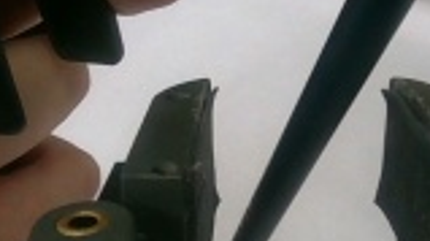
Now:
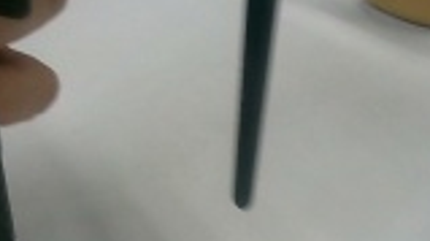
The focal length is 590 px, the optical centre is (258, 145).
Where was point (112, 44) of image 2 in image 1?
[154, 71]
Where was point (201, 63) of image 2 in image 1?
[252, 74]
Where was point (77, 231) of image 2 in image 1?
out of view
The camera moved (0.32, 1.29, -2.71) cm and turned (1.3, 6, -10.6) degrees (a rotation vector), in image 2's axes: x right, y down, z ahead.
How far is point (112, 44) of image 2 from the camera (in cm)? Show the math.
Match in image 1: (154, 71)
Lens distortion: small
Without the rotation = (154, 71) rotated by (-1.3, -6, 10.6) degrees = (104, 59)
Parallax in y = 59 - 44 = 15 px
Pixels from centre = 59 - 145 = -86 px
Depth = (focal length * move down - pixels from centre * move ahead) / parallax = (590 * 1.29 - (-86) * (-2.71)) / 15 = (761.1 - 233.06) / 15 = 528.04 / 15 = 35.2 cm
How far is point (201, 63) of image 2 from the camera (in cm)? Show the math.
Match in image 1: (252, 74)
Lens distortion: small
Without the rotation = (252, 74) rotated by (-1.3, -6, 10.6) degrees = (202, 82)
Parallax in y = 82 - 63 = 19 px
Pixels from centre = 82 - 145 = -63 px
Depth = (focal length * move down - pixels from centre * move ahead) / parallax = (590 * 1.29 - (-63) * (-2.71)) / 19 = (761.1 - 170.73) / 19 = 590.37 / 19 = 31.1 cm
